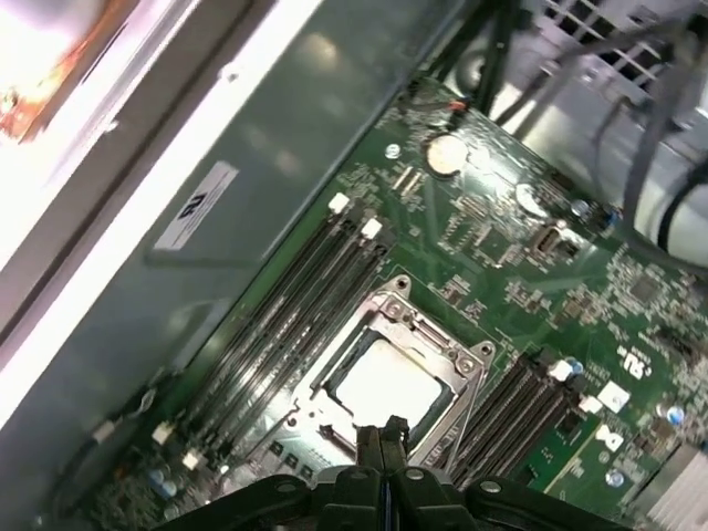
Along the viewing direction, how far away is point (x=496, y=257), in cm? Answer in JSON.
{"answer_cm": 22.9}
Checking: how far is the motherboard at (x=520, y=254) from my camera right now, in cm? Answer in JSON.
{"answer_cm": 22.8}
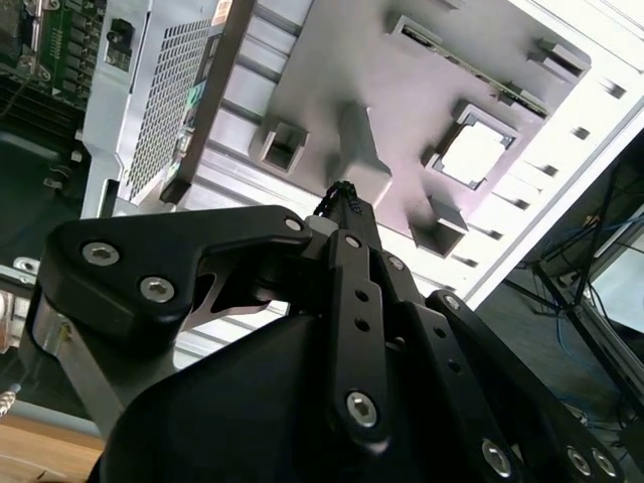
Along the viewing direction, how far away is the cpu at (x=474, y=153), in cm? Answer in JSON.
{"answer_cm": 34.0}
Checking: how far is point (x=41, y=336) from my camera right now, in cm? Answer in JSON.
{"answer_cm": 7.9}
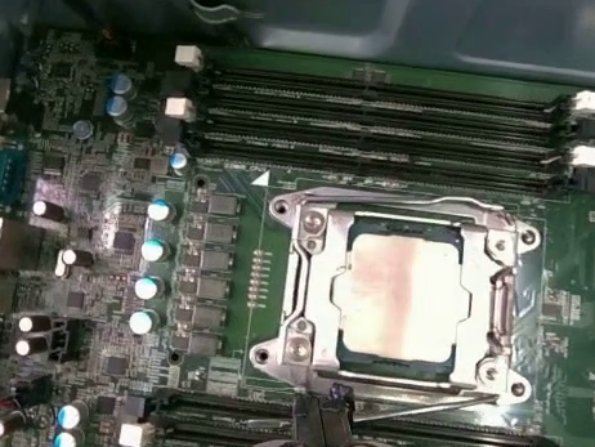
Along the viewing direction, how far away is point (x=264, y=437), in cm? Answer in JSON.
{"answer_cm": 17.4}
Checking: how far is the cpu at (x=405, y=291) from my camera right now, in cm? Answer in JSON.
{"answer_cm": 18.5}
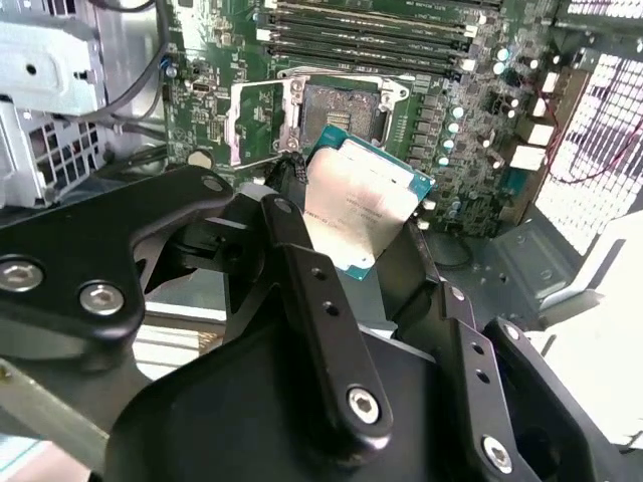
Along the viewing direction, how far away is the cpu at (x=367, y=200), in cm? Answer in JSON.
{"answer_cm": 15.1}
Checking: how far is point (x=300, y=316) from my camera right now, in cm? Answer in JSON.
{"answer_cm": 7.8}
